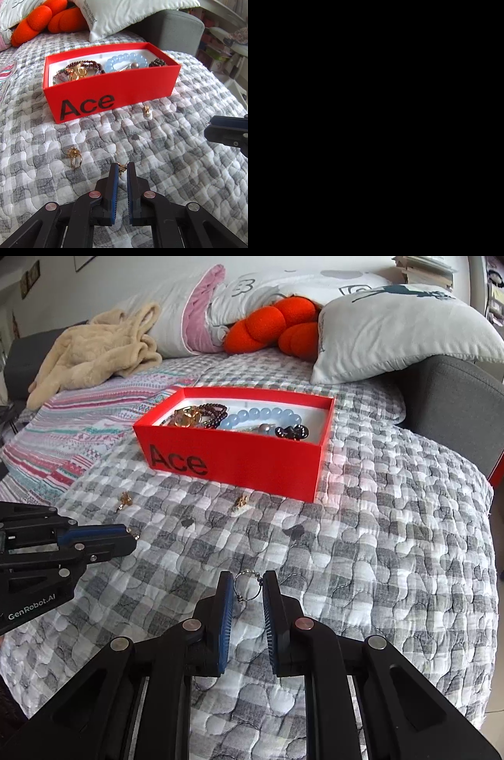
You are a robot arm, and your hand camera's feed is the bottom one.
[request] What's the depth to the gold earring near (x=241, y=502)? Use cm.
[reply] Approximately 20.0 cm
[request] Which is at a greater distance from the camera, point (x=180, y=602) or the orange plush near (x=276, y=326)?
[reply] The orange plush near (x=276, y=326)
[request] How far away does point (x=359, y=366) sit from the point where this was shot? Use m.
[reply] Approximately 0.338 m
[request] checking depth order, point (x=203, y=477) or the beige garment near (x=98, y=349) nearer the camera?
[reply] Point (x=203, y=477)
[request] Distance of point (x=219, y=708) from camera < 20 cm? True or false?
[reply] True
